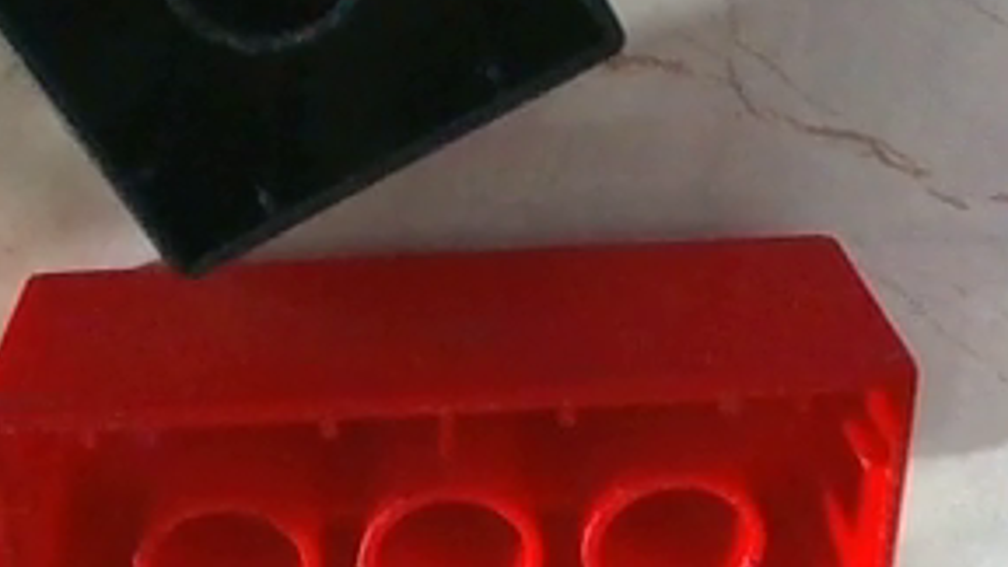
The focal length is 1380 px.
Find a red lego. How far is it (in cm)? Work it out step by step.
Position in the image: (551, 488)
Opposite edges: (2, 519), (900, 470)
Apparent size = sqrt((900 - 2)^2 + (519 - 470)^2) = 899 px
Actual size ≈ 6.3 cm
Distance = focal length * actual size / apparent size = 1380 * 6.3 / 899 = 9.7 cm
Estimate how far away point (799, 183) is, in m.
0.112
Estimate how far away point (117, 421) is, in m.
0.094
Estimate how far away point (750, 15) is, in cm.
10.6
